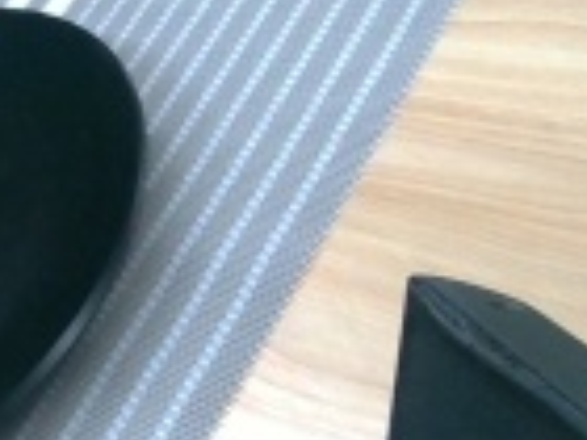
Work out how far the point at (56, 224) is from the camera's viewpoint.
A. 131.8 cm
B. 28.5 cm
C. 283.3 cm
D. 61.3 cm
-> B. 28.5 cm
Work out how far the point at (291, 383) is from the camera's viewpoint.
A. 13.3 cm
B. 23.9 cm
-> B. 23.9 cm
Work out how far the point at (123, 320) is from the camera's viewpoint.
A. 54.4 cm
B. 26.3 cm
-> B. 26.3 cm
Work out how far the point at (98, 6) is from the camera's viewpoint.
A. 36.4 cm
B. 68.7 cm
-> A. 36.4 cm
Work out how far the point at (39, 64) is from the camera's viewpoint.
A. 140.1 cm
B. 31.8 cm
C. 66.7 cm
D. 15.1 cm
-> B. 31.8 cm
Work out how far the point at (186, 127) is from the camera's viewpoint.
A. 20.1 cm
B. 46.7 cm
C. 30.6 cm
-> C. 30.6 cm
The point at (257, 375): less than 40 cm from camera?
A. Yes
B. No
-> A. Yes
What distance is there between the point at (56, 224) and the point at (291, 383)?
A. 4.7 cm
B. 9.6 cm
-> B. 9.6 cm
